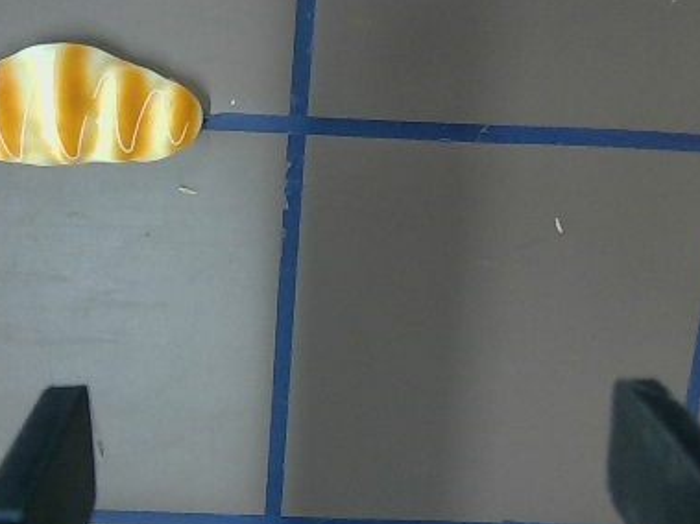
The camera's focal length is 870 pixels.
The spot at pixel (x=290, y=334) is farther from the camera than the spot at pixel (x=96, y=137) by 69 mm.
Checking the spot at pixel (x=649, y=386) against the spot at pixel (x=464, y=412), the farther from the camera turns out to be the spot at pixel (x=464, y=412).
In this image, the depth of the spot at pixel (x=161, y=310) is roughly 477 mm.
